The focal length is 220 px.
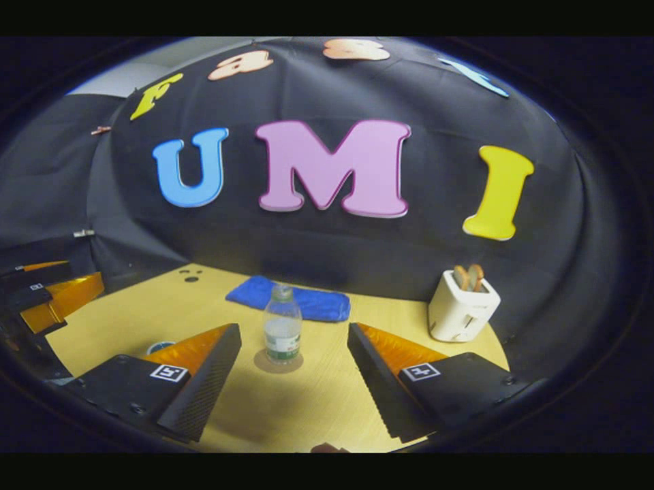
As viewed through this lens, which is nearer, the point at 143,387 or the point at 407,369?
the point at 143,387

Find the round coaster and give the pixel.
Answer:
(281, 367)

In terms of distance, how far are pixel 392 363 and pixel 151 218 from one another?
0.849 metres

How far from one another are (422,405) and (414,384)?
13mm

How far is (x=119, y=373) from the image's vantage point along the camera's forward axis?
43mm

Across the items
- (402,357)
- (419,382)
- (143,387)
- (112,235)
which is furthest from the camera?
(112,235)

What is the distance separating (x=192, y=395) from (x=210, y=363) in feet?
0.094

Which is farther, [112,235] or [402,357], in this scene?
[112,235]

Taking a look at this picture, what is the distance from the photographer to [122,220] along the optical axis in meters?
0.581

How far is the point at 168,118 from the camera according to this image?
1.684 feet

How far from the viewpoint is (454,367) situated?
0.239ft

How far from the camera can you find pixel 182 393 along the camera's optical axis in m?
0.050

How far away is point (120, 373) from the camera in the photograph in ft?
0.144

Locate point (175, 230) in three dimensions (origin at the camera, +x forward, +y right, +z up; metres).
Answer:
(0.643, -0.512, 0.072)

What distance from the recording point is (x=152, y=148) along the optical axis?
1.736 ft

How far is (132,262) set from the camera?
64.5 centimetres

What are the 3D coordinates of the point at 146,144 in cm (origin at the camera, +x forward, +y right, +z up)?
(51.6, -59.3, 43.1)
